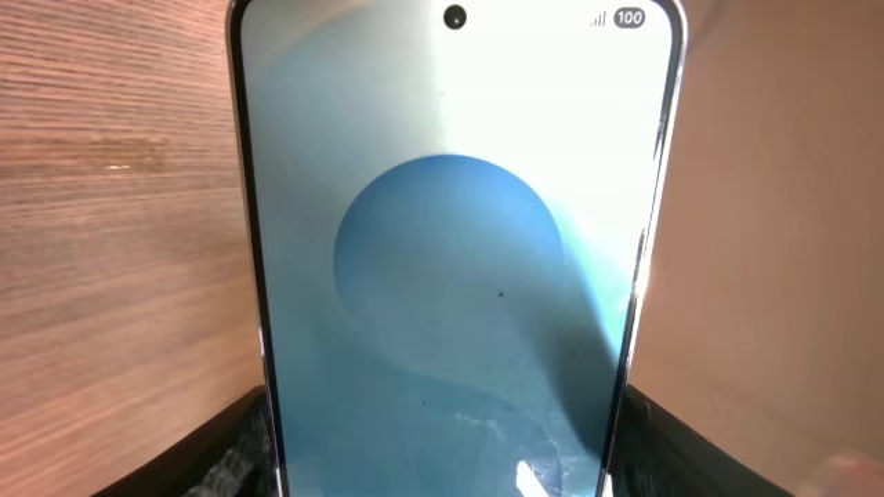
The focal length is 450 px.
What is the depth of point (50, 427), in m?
0.228
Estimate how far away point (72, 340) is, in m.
0.213
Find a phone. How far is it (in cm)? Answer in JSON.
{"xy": [456, 124], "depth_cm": 7.5}
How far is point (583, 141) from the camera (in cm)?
7.6
